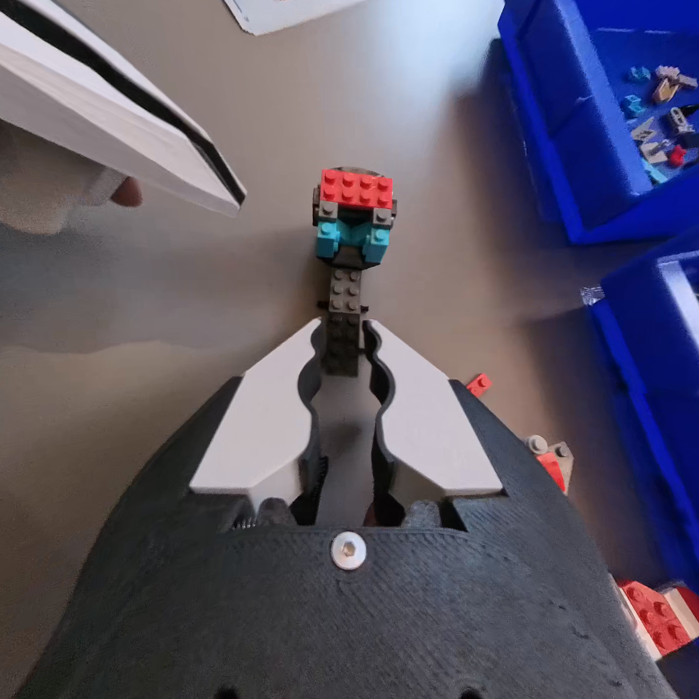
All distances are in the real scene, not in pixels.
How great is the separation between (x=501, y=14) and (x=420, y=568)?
341 mm

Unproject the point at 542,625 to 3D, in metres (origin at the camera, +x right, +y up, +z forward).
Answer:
(0.028, -0.041, 0.043)

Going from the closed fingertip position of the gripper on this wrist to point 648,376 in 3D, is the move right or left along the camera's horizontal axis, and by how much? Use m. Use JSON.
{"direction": "right", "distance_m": 0.147}

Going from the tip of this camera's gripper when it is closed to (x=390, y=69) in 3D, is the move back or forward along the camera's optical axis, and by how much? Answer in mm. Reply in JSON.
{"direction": "forward", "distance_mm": 53}

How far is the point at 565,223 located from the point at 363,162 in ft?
0.440

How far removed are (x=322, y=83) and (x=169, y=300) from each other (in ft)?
0.576

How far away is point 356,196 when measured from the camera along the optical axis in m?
0.130

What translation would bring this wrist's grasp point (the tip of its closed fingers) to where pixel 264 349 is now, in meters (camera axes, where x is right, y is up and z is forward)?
(-0.043, -0.015, 0.000)

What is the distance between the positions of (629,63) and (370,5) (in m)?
0.208

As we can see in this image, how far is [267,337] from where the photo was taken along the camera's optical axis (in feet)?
0.508

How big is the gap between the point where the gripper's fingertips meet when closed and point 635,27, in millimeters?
350

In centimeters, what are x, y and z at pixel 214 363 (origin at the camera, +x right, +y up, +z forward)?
(-6.8, -0.7, 14.8)

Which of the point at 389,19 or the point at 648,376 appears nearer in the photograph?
the point at 648,376

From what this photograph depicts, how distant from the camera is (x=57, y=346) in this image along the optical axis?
14.1cm

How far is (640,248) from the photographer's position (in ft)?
0.647

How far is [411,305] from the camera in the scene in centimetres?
16.9

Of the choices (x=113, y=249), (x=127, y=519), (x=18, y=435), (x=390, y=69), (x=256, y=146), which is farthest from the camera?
(x=390, y=69)

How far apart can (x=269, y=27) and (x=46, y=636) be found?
1.151 ft

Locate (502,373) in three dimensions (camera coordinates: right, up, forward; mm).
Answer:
(87, -14, 166)

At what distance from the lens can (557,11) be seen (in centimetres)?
15.9

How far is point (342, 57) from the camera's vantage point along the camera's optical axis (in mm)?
203

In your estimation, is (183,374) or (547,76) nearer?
(183,374)

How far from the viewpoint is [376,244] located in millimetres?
131

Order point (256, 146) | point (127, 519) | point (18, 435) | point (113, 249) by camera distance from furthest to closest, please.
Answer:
1. point (256, 146)
2. point (113, 249)
3. point (18, 435)
4. point (127, 519)

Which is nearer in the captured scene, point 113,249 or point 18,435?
point 18,435

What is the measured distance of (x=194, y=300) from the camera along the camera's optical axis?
0.154 meters

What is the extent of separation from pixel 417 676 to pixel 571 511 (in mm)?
45
